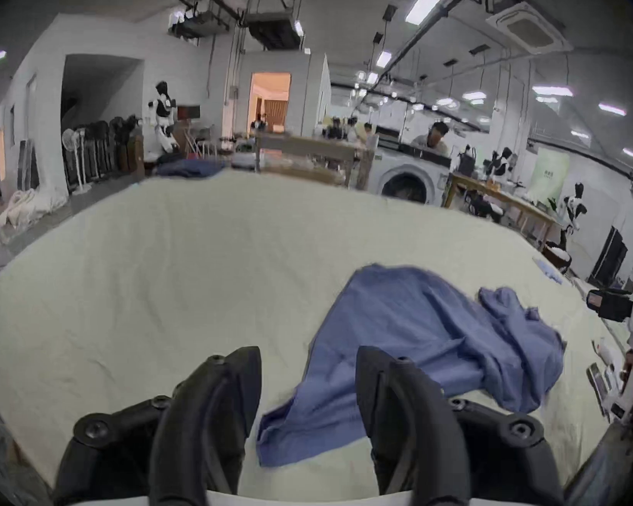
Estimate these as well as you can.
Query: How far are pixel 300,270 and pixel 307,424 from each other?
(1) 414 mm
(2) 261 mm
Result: (2) 261 mm
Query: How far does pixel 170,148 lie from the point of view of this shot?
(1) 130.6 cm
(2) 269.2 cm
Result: (2) 269.2 cm
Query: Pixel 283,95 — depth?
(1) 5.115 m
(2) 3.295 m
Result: (1) 5.115 m
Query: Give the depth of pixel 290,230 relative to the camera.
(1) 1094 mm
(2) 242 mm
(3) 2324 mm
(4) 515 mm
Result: (4) 515 mm
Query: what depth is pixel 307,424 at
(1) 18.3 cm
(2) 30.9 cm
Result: (1) 18.3 cm
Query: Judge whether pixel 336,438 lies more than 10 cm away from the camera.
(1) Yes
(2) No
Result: (1) Yes
